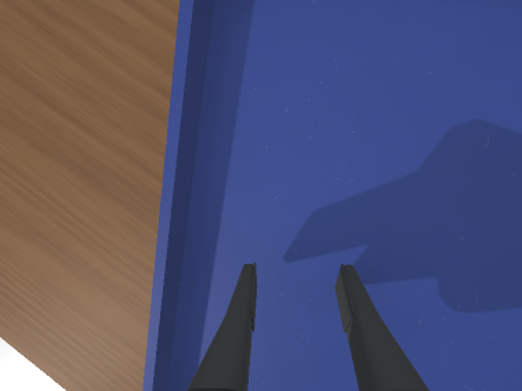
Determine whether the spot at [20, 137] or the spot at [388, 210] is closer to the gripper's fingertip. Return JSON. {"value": "spot at [388, 210]"}
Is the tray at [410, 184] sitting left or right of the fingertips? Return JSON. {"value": "right"}
